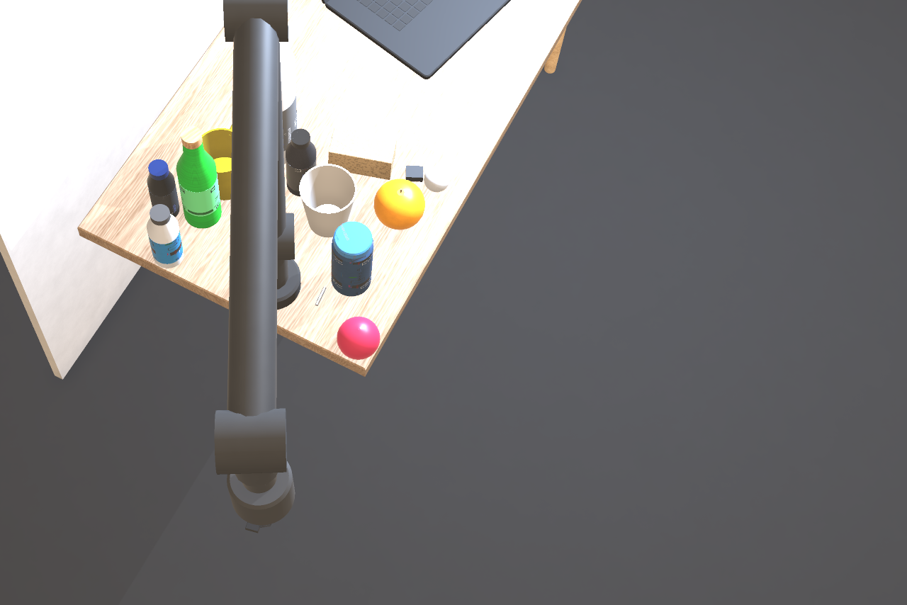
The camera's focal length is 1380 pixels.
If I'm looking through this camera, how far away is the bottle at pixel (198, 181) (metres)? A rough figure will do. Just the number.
2.1
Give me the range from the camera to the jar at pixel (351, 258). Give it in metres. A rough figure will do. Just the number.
2.1
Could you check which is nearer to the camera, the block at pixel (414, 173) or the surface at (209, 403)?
block at pixel (414, 173)
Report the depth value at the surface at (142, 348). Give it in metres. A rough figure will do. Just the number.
3.0
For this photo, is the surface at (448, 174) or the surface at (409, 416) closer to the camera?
surface at (448, 174)
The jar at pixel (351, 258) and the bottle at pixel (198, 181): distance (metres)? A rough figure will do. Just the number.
0.3
